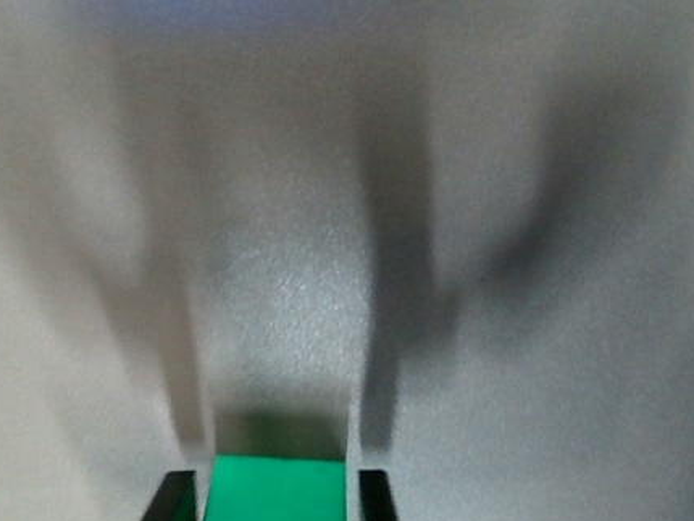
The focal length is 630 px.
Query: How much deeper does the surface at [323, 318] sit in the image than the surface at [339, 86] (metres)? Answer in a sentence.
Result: The surface at [323, 318] is farther by 0.027 m.
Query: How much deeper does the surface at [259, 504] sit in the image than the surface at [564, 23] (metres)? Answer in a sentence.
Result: The surface at [259, 504] is farther by 0.037 m.
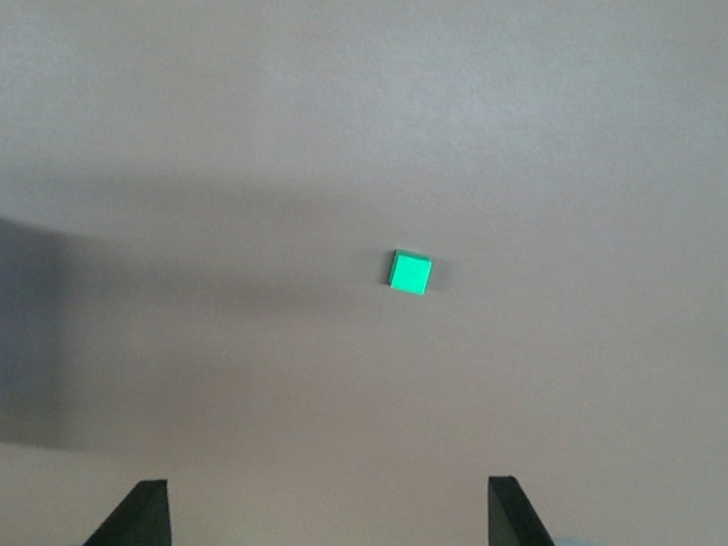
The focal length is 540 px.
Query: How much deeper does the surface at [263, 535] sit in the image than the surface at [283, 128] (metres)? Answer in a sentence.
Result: The surface at [263, 535] is farther by 0.121 m.
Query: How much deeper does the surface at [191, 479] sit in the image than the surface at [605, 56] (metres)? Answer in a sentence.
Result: The surface at [191, 479] is farther by 0.118 m.
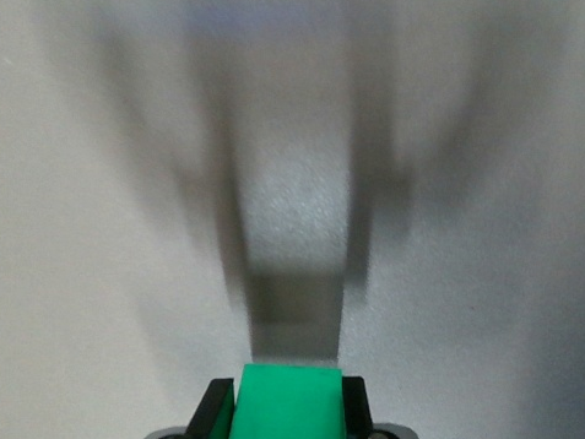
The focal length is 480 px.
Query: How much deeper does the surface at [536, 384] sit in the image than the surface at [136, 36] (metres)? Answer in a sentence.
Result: The surface at [536, 384] is farther by 0.066 m.
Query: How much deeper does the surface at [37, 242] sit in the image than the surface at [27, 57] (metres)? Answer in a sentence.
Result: The surface at [37, 242] is farther by 0.032 m.
